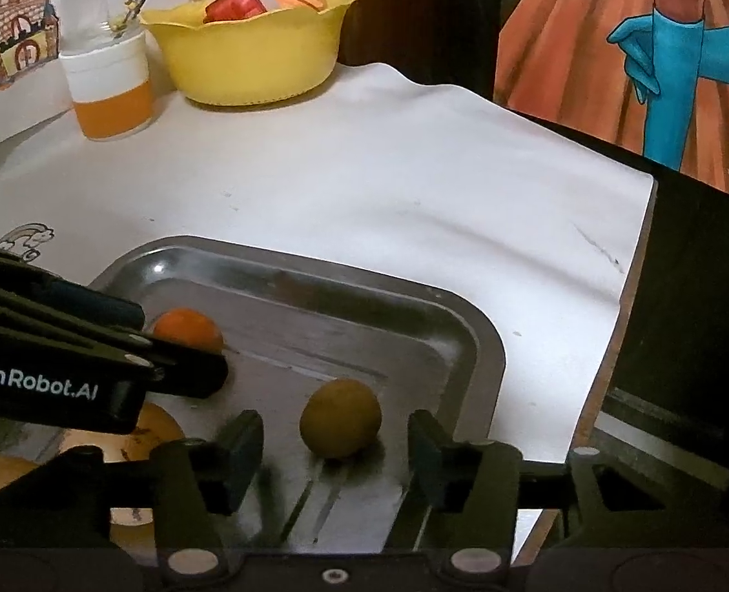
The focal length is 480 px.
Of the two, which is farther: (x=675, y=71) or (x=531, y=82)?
(x=531, y=82)

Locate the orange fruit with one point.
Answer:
(188, 330)

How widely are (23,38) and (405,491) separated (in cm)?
45.9

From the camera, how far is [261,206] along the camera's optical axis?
0.977ft

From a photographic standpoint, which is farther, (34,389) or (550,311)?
(550,311)

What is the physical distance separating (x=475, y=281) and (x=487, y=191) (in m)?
0.104

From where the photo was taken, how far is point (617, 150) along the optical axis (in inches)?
24.28

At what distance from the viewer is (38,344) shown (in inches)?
3.39

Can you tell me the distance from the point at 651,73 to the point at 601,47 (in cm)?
7.7

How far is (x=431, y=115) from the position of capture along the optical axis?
0.414 meters

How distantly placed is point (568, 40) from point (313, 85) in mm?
389

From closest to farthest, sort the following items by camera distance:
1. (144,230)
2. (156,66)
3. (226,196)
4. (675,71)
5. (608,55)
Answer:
1. (144,230)
2. (226,196)
3. (156,66)
4. (675,71)
5. (608,55)

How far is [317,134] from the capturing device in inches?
14.98

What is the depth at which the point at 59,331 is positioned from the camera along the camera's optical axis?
0.097 m

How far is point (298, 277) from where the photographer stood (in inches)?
8.78

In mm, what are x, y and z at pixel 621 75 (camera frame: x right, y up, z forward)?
(356, 303, 545)

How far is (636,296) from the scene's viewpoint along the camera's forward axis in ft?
2.404

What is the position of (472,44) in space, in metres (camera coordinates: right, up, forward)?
(0.165, 0.376, 0.641)
